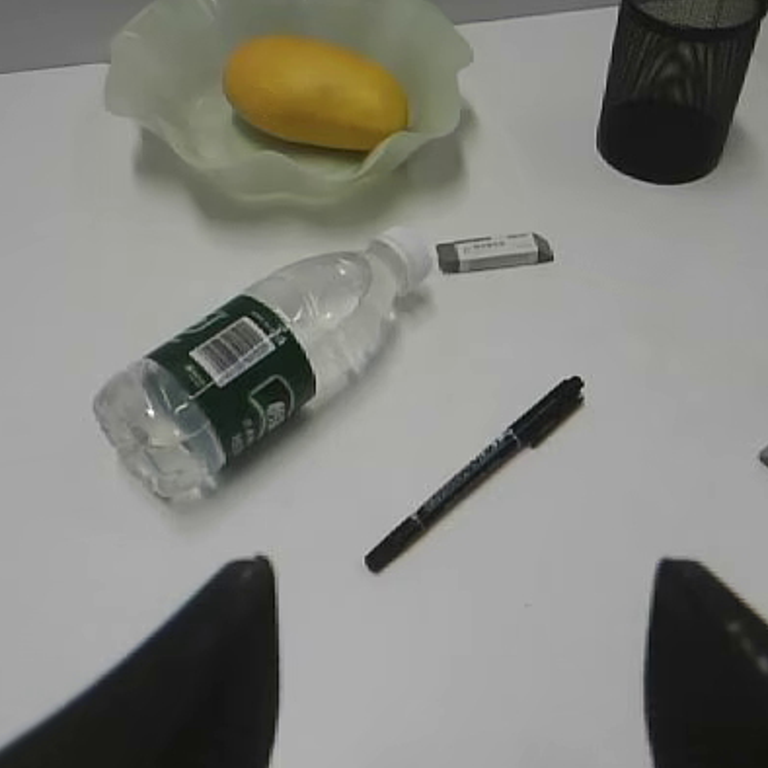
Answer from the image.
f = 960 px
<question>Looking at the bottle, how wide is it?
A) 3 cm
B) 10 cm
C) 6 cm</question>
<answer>C</answer>
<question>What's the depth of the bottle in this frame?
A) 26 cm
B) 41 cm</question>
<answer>B</answer>
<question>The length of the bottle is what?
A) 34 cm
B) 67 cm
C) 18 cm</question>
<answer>C</answer>
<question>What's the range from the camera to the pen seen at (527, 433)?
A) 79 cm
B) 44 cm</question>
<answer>B</answer>
